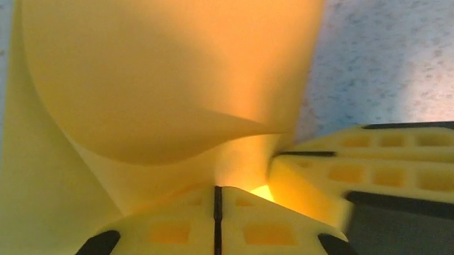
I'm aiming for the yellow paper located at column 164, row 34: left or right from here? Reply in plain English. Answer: To bring the tool in line with the yellow paper located at column 164, row 34, nudge it left.
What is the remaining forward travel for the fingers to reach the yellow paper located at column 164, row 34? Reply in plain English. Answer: The remaining forward travel before the fingers are even with the yellow paper located at column 164, row 34 is 1.0 cm.
